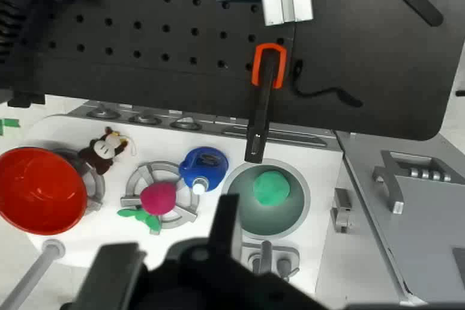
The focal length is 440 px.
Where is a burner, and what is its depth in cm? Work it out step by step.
Location: (92, 179)
Edge pixels: (69, 149), (100, 206)
Span in the image = √((100 - 69)² + (206 - 149)²) = 65 px
Real span ≈ 11.4 cm
Distance = focal length · real span / span in the image = 440 · 11.4 / 65 = 77.2 cm
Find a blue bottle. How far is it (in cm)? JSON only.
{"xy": [204, 164], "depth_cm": 72.3}
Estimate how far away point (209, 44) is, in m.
0.425
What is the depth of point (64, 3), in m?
0.413
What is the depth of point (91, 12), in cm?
41.6
